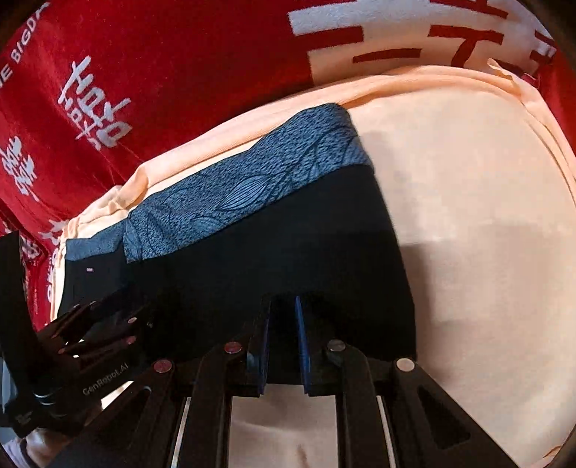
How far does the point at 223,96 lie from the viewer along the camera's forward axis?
196 millimetres

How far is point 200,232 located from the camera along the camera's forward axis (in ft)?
0.60

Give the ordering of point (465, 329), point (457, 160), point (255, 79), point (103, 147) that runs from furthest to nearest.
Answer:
point (103, 147)
point (255, 79)
point (457, 160)
point (465, 329)

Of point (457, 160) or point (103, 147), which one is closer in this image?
point (457, 160)

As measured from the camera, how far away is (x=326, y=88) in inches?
7.47

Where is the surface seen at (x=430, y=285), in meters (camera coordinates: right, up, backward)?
(0.092, -0.032, -0.123)

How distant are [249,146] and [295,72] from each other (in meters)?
0.09

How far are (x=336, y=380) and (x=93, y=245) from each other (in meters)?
0.41

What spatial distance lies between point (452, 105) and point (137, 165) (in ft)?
1.30

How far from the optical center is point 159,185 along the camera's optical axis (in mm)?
270

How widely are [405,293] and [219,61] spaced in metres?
0.23

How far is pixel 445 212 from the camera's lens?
0.13 m

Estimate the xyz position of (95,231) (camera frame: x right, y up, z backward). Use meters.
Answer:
(-0.377, 0.011, -0.333)

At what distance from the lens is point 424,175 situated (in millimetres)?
144

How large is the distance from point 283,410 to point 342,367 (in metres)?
0.11

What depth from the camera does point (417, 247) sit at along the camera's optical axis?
133 mm

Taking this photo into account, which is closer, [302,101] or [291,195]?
[291,195]

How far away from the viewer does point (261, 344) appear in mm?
79

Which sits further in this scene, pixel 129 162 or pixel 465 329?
pixel 129 162

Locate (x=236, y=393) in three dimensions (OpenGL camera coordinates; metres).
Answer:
(-0.017, -0.053, -0.061)

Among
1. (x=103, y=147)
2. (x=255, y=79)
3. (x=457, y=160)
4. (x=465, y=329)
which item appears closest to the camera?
(x=465, y=329)

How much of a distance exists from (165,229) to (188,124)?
0.13 metres

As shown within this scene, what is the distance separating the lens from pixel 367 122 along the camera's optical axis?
173mm
